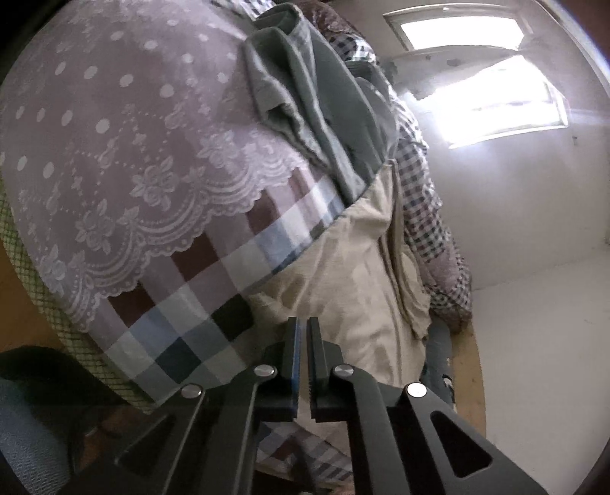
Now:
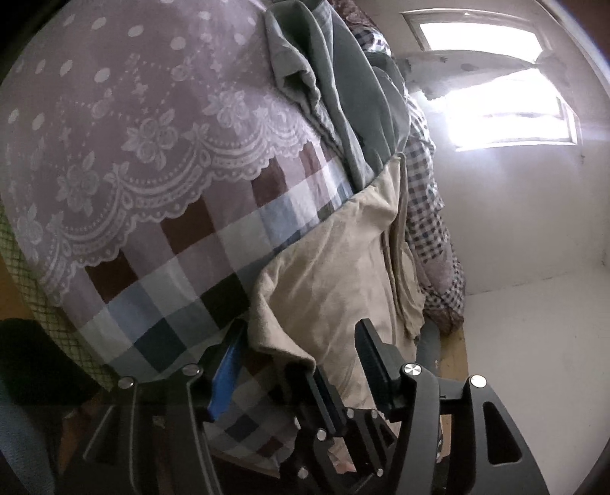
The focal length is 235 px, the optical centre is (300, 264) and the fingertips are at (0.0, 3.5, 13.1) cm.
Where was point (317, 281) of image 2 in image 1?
[314, 295]
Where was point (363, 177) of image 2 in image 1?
[354, 190]
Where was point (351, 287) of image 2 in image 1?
[348, 297]
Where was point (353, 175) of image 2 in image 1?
[343, 191]
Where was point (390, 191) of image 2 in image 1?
[381, 200]
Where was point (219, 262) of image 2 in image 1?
[224, 285]
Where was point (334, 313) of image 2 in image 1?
[333, 322]
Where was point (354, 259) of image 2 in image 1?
[349, 271]
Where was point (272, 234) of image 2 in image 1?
[269, 258]
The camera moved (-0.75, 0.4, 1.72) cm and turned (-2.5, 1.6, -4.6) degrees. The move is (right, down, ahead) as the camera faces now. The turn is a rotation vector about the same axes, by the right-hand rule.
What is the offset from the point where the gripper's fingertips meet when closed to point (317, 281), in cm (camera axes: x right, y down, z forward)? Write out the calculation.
In image 1: (314, 295)
Lens distortion: small
With the camera's turn undone = (314, 295) rotated by (2.5, -1.6, 4.6) degrees = (305, 285)
Disparity in x = 305 - 317 = -12 px
Pixels from centre = 305 - 300 = 5 px
Depth = (focal length * move right - pixels from centre * move ahead) / disparity = (235 * (-0.75) - 5 * 1.72) / (-12) = (-176.25 - 8.6) / (-12) = -184.85 / (-12) = 15.4 cm
Right of the camera = (x - centre x) * depth / focal length = (317 - 300) * 15.4 / 235 = 1.1 cm
Down from the camera = (y - centre y) * depth / focal length = (281 - 264) * 15.4 / 235 = 1.1 cm
Offset = (right, down, depth) - fingertips = (1.1, 1.1, 15.4) - (0.0, 3.5, 13.1) = (1.1, -2.4, 2.3) cm
Would closing now pinch that exact spot? no
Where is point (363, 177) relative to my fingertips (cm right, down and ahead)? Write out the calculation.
In image 1: (354, 190)
Lens distortion: small
With the camera's turn undone = (354, 190) rotated by (2.5, -1.6, 4.6) degrees = (354, 183)
Disparity in x = 354 - 363 = -9 px, too small to triangulate
Depth by eye ≈ 24.3 cm
Right of the camera ≈ 7.1 cm
Down from the camera ≈ -9.7 cm
Offset = (right, down, depth) - fingertips = (7.1, -9.7, 24.3) - (0.0, 3.5, 13.1) = (7.1, -13.2, 11.2) cm
Would closing now pinch that exact spot? no
